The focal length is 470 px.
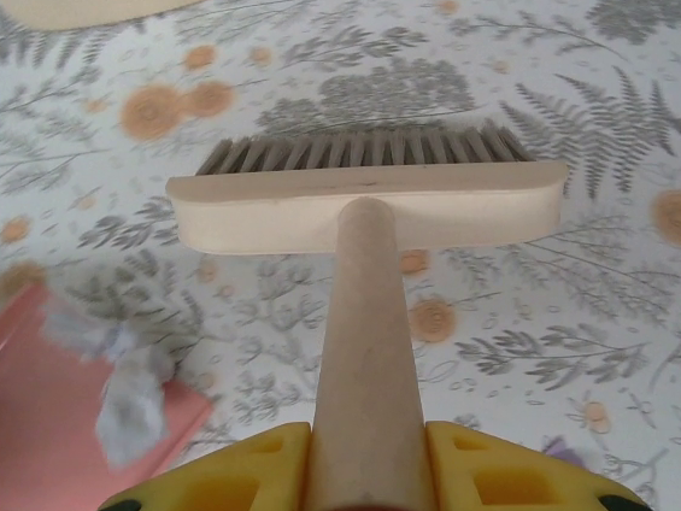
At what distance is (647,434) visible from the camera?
24.9 cm

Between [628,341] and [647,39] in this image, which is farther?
[647,39]

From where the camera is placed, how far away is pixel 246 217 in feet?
0.571

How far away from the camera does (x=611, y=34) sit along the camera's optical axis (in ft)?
1.111

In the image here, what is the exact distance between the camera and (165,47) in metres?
0.360

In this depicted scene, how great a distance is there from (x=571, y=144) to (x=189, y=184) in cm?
25.4

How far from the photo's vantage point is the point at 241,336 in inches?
11.19

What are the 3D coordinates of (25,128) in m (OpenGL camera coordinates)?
(-0.224, 0.091, -0.345)

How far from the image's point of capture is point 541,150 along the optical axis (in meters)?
0.311

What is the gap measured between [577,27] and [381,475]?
0.379m

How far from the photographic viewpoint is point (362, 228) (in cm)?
14.9

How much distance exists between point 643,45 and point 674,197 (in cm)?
12.2

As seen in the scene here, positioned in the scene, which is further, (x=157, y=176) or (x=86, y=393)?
(x=157, y=176)

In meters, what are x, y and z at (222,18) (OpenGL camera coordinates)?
(-0.090, 0.181, -0.366)

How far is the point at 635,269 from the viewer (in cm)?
28.0

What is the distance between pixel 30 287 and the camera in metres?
0.304

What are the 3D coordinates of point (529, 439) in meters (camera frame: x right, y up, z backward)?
(0.105, -0.102, -0.254)

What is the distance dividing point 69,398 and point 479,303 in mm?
249

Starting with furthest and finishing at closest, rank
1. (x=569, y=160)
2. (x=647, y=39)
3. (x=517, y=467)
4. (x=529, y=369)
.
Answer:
(x=647, y=39) → (x=569, y=160) → (x=529, y=369) → (x=517, y=467)

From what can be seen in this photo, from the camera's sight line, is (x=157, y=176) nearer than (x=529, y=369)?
No

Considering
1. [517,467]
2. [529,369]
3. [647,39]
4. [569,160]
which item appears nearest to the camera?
[517,467]

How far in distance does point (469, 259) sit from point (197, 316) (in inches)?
6.74

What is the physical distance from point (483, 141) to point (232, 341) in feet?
0.593
